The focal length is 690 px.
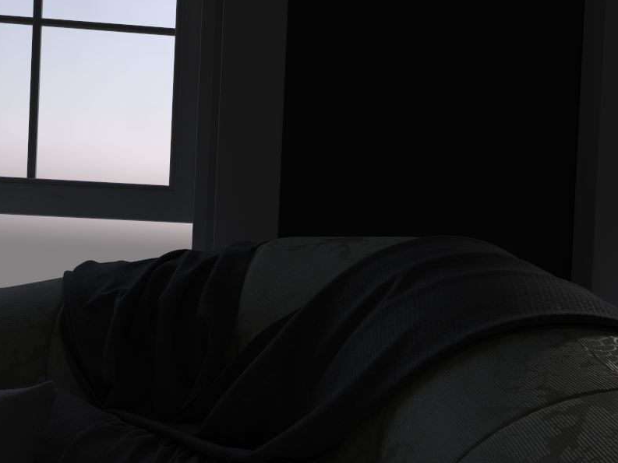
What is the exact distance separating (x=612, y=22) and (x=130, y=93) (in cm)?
143

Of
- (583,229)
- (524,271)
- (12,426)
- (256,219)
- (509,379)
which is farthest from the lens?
(583,229)

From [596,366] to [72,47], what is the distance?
5.82 ft

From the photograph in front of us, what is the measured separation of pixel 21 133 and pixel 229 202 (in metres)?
0.64

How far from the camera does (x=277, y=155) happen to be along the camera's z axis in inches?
77.0

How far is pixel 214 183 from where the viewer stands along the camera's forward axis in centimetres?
198

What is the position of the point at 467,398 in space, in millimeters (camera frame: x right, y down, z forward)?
(168, 178, 726)

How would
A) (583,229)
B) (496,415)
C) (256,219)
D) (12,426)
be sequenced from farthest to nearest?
(583,229) > (256,219) > (12,426) > (496,415)

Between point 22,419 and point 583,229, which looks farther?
point 583,229

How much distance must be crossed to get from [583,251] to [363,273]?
1.26m

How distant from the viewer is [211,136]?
1.99 metres

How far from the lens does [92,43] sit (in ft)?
6.65

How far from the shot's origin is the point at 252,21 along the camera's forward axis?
196 cm

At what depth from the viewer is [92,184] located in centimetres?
199

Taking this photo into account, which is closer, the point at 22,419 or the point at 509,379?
the point at 509,379

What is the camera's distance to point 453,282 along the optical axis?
93 cm

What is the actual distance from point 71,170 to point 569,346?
1.62 m

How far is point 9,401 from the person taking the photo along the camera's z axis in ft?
3.33

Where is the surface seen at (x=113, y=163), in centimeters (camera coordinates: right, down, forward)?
(-57, -20, 202)

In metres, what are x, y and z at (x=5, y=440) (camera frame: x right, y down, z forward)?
(-0.44, 0.31, 1.00)

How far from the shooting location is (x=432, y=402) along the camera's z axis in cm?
77

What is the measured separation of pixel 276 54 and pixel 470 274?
1.21 meters

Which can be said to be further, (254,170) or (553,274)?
(553,274)
